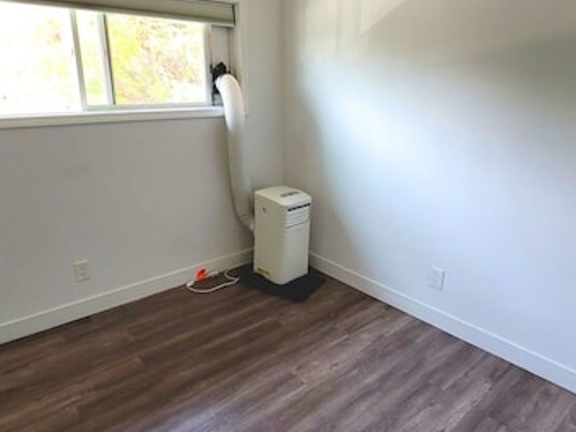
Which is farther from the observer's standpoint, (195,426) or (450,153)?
(450,153)

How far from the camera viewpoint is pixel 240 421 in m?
1.85

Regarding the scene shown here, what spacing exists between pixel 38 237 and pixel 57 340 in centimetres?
57

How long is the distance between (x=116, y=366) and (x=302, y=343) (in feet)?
3.14

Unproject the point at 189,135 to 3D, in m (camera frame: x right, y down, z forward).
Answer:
(-0.64, -0.53, 2.78)

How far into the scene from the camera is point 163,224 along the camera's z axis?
2.81m

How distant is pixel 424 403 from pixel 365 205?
123cm

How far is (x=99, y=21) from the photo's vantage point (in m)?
2.38

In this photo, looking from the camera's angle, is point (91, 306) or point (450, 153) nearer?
point (450, 153)

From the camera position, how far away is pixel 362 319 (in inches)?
102

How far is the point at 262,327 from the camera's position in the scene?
2513 mm

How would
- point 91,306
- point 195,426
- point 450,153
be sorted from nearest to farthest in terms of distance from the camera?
point 195,426
point 450,153
point 91,306

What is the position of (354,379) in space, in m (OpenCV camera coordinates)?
(0.33, 0.79, 2.09)

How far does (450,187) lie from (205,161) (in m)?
1.58

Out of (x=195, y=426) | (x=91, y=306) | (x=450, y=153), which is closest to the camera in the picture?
(x=195, y=426)

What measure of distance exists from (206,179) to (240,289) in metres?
0.79

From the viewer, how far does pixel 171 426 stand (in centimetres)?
183

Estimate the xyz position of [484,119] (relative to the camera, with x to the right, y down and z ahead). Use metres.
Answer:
(0.96, -0.48, 2.05)

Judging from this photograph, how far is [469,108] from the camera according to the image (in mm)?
2091

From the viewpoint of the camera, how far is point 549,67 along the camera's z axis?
1785mm

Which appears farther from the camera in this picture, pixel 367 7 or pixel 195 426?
pixel 367 7

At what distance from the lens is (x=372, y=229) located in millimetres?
2747

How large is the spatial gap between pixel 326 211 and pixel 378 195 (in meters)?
0.50
